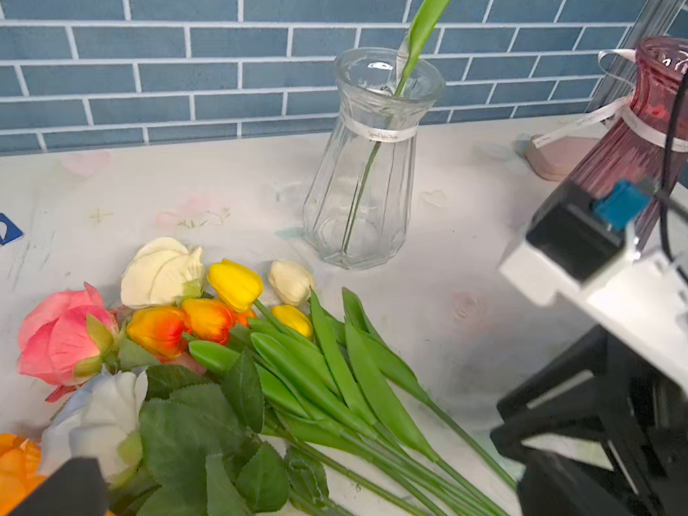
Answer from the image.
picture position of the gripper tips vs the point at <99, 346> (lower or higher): Lower
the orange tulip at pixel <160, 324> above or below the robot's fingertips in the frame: Above
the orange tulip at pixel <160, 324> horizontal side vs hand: Left
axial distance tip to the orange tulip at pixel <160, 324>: 17.8 cm
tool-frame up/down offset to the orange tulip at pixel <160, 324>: Down: 11.7 cm
